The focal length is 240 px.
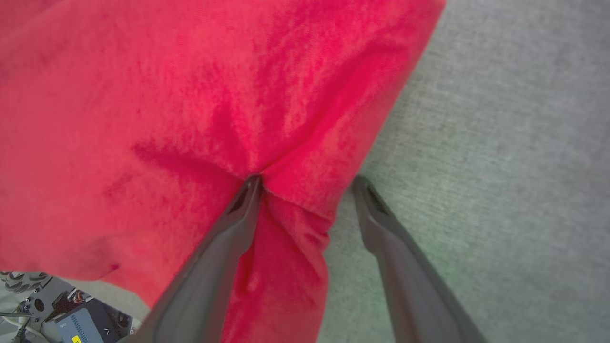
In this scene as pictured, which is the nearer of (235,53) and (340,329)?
(235,53)

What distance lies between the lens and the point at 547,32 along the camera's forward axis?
0.074 meters

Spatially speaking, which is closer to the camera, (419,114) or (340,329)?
(419,114)

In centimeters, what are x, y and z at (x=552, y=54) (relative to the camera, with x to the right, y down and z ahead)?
(8.6, -4.0, 7.5)

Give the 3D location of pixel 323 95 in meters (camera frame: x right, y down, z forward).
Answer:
(0.007, -0.027, 0.087)

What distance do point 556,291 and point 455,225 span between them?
2.22 inches

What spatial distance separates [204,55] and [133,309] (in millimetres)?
151

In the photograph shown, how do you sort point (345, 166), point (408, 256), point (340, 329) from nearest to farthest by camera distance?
point (408, 256) → point (345, 166) → point (340, 329)

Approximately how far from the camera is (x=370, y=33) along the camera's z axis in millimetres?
77

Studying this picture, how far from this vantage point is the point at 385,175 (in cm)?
9.1

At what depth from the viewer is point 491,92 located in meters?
0.079

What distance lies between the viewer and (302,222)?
0.096 metres

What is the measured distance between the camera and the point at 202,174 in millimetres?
105

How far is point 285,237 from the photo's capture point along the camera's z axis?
0.102 meters

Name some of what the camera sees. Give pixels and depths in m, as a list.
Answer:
- red cloth [190, 95]: 0.099 m

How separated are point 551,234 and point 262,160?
11.9 centimetres

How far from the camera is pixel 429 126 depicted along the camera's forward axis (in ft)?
0.275

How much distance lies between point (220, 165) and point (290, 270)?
0.055m
